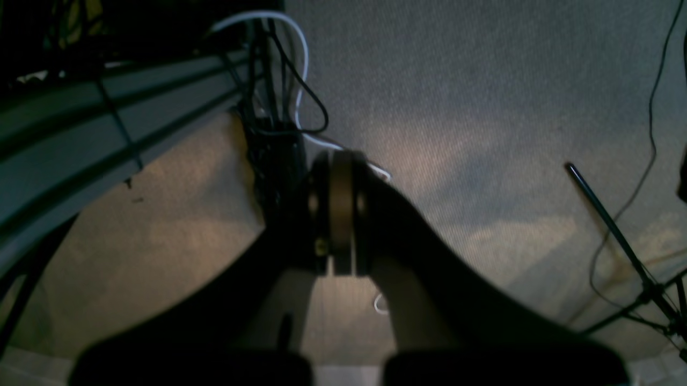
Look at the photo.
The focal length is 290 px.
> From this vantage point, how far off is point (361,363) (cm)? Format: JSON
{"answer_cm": 100.8}
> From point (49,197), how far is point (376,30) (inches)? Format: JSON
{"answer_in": 20.7}
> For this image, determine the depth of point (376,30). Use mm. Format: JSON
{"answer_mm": 527}
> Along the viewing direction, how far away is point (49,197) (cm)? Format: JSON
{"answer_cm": 14.0}
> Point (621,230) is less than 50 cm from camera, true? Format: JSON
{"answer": false}
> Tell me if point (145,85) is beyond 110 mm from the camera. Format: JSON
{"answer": true}
